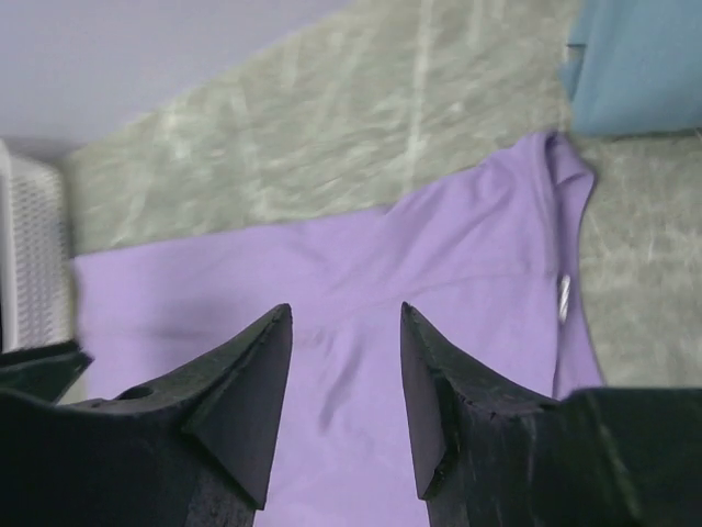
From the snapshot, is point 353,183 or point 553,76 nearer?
point 553,76

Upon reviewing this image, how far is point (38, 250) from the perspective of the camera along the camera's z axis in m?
0.605

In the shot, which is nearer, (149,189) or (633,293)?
(633,293)

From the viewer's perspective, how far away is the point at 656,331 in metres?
0.272

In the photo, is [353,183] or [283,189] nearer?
[353,183]

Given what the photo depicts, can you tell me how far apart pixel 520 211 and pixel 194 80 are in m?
0.404

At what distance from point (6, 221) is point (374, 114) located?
0.534m

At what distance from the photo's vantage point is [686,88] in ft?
0.738

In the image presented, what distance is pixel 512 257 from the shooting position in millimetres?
319

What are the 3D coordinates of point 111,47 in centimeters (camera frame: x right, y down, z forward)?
(-25.4, -21.8, 43.5)

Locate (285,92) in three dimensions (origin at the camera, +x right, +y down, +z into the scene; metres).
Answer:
(-0.076, -0.172, 0.438)

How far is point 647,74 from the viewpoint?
237 mm

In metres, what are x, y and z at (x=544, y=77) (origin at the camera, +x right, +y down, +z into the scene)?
(0.134, -0.134, 0.311)

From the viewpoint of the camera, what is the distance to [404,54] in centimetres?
37.0

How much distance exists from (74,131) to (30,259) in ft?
0.622

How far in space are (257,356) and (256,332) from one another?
0.056 feet

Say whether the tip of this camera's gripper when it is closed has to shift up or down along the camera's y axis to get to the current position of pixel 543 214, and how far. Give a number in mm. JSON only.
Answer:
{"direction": "up", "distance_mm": 52}

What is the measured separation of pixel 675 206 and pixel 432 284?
0.171m

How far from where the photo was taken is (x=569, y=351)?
0.977ft

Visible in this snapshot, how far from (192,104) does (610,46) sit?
0.441m

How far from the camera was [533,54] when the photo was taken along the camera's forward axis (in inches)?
12.41

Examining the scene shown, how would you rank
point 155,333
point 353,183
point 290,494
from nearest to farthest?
point 353,183, point 290,494, point 155,333

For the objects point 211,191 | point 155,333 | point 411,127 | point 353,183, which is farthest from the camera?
point 155,333

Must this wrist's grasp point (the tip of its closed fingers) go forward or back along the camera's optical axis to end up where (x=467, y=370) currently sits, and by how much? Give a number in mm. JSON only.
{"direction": "back", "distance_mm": 61}

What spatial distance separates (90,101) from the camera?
0.531m

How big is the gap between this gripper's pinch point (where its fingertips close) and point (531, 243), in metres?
0.211

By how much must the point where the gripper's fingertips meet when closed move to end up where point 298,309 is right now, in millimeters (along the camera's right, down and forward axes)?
(-54, 28, 272)
